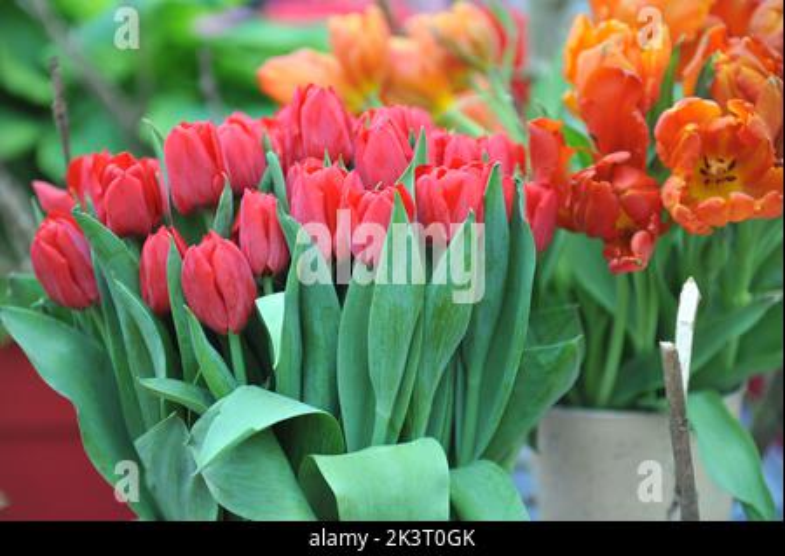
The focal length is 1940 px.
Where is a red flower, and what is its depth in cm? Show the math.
Location: (614, 211)
Edges: (590, 168), (646, 265)
Apparent size = sqrt((646 - 590)**2 + (265 - 168)**2) = 112 px
Physical size ~ 7.1 cm
Depth = focal length * physical size / apparent size = 1940 * 7.1 / 112 = 123.0 cm
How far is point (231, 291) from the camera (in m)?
1.108
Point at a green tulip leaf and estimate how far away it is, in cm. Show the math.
Location: (393, 321)
Edges: (381, 443), (400, 199)
Apparent size = sqrt((400 - 381)**2 + (443 - 199)**2) = 245 px
Physical size ~ 13.9 cm
Depth = focal length * physical size / apparent size = 1940 * 13.9 / 245 = 110.1 cm
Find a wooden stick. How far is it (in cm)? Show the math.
Location: (679, 433)
Edges: (668, 342), (689, 520)
Apparent size = sqrt((689 - 668)**2 + (520 - 342)**2) = 179 px
Physical size ~ 9.7 cm
Depth = focal length * physical size / apparent size = 1940 * 9.7 / 179 = 105.1 cm
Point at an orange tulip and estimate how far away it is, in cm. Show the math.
Location: (614, 82)
Edges: (604, 21), (632, 162)
Apparent size = sqrt((632 - 604)**2 + (162 - 21)**2) = 144 px
Physical size ~ 9.1 cm
Depth = focal length * physical size / apparent size = 1940 * 9.1 / 144 = 122.6 cm
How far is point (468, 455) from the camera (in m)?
1.182
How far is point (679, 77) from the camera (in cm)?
129.8
